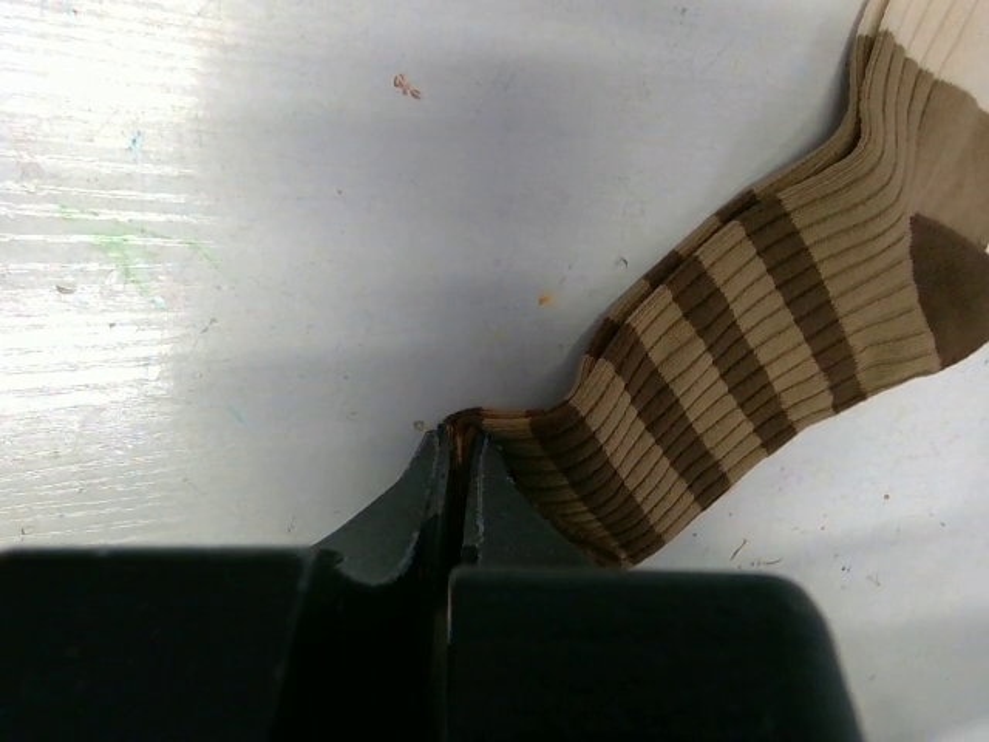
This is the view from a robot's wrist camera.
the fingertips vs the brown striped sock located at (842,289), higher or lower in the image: Lower
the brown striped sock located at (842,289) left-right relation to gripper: Right
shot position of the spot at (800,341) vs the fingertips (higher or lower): Higher
